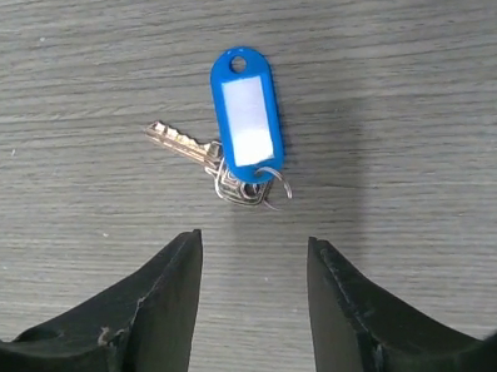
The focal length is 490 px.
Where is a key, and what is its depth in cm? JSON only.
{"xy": [249, 194], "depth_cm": 18.5}
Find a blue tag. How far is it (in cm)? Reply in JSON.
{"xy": [243, 94], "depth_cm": 17.4}
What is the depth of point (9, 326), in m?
0.227
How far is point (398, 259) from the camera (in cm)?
17.7
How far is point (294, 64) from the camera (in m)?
0.172
